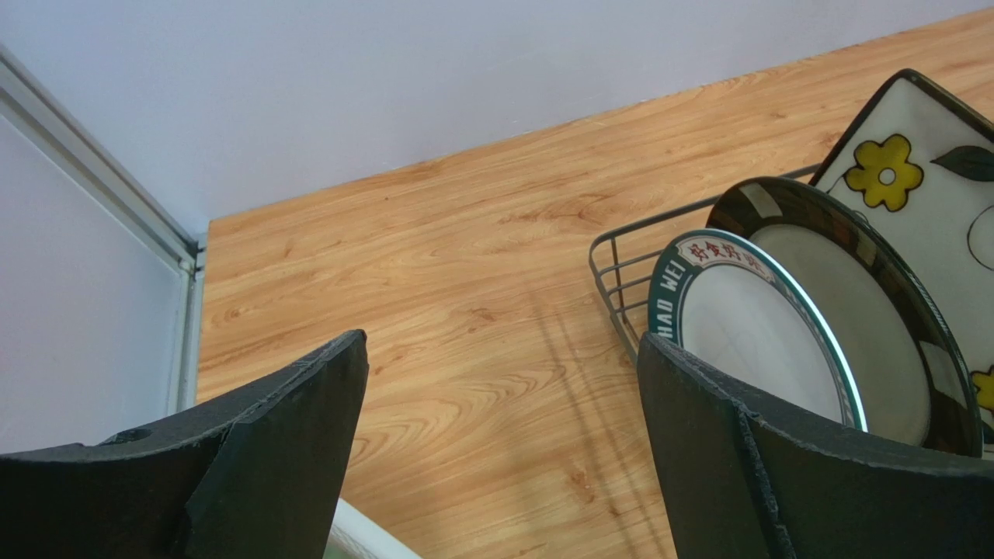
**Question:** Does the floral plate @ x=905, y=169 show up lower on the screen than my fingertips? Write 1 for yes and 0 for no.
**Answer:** 0.

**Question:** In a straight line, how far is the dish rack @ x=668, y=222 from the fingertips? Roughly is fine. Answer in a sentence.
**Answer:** I estimate 44 centimetres.

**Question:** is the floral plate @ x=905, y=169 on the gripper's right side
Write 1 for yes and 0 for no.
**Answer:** 1

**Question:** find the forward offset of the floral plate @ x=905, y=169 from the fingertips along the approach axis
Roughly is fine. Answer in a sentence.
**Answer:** The floral plate @ x=905, y=169 is 18 centimetres ahead.

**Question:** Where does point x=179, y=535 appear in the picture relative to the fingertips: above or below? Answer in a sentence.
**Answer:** In the picture, point x=179, y=535 is below the fingertips.

